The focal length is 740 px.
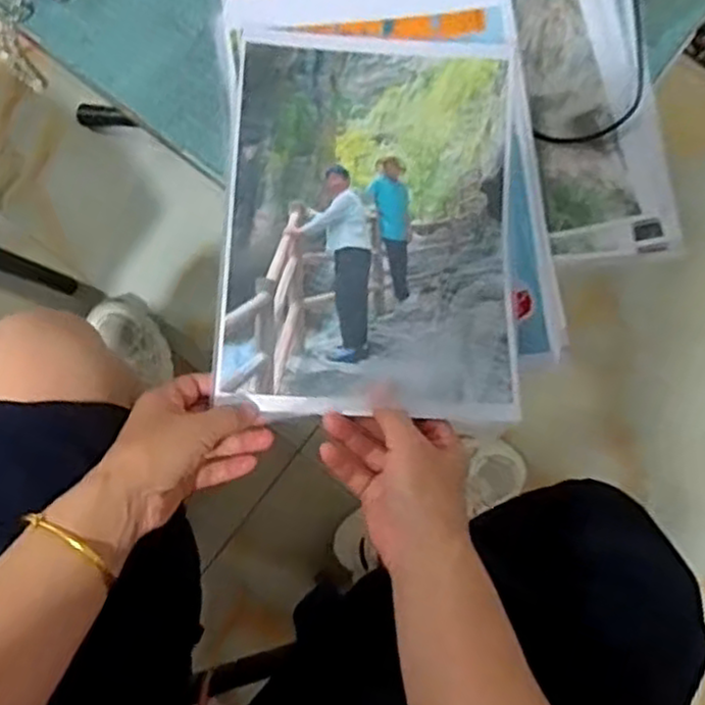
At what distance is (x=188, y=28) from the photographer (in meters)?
0.570

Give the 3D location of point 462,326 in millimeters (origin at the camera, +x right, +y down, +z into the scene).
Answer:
(77, -19, 552)

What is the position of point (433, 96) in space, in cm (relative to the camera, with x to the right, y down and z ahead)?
(6.0, -19.9, 58.5)

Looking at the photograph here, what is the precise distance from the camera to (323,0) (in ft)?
1.922

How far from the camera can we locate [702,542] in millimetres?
1017

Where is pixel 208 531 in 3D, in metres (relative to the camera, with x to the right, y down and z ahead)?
(-0.187, 0.228, 0.935)

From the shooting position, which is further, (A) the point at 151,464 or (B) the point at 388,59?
(B) the point at 388,59

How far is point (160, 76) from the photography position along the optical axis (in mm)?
565

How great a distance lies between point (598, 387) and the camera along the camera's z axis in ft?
3.483

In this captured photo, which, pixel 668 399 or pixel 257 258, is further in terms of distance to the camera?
pixel 668 399

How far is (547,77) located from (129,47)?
33.2cm

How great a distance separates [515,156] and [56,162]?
0.679m

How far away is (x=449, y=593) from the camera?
0.423 metres

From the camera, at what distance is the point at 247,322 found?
1.752 ft

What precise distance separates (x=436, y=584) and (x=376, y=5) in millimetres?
438

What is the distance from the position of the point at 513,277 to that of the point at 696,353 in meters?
0.637

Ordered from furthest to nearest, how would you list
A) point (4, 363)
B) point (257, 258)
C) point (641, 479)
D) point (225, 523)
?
point (641, 479) > point (225, 523) > point (257, 258) > point (4, 363)

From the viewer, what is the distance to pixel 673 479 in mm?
1046

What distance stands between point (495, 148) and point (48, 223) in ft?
2.167

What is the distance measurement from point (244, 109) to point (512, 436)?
65.2 centimetres

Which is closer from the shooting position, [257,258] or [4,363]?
[4,363]

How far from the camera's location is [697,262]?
43.14 inches

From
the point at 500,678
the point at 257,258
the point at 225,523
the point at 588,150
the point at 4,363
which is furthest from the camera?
the point at 225,523
